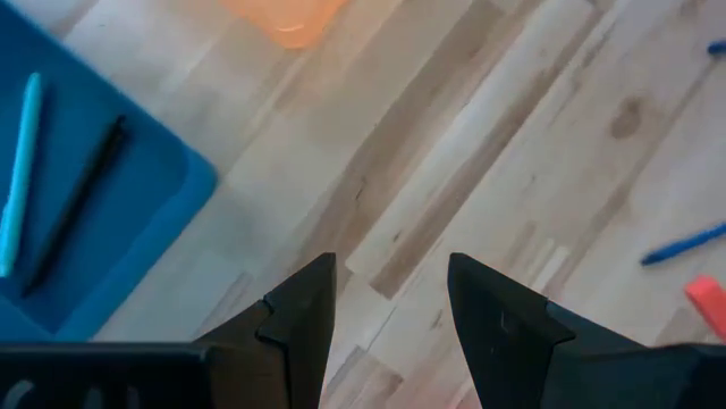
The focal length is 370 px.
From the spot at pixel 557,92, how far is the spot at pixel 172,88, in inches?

roughly 11.6 in

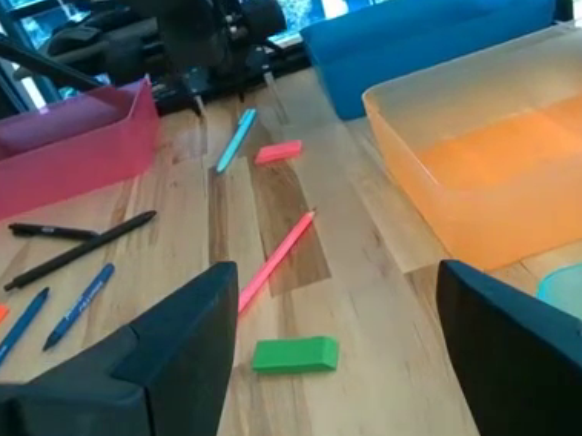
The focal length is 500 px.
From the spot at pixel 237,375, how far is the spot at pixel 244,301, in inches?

roughly 2.3 in

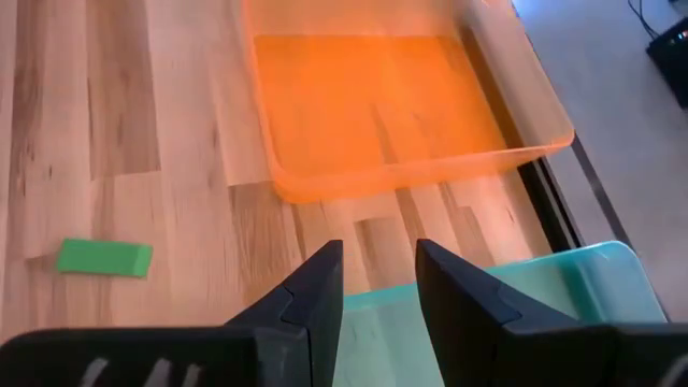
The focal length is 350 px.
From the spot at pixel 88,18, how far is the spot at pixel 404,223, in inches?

roughly 12.2 in

